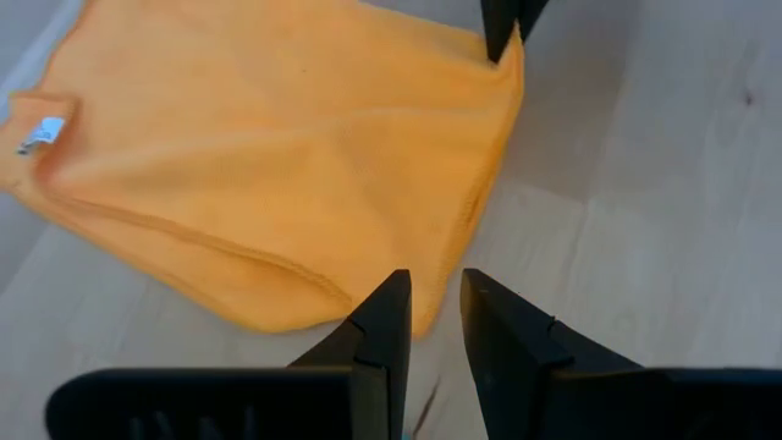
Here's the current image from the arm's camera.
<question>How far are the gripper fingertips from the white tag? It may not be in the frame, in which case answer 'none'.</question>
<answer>27.7 centimetres</answer>
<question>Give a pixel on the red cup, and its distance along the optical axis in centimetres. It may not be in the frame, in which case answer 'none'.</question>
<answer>none</answer>
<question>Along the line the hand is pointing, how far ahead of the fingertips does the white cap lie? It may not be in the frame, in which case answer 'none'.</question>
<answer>none</answer>
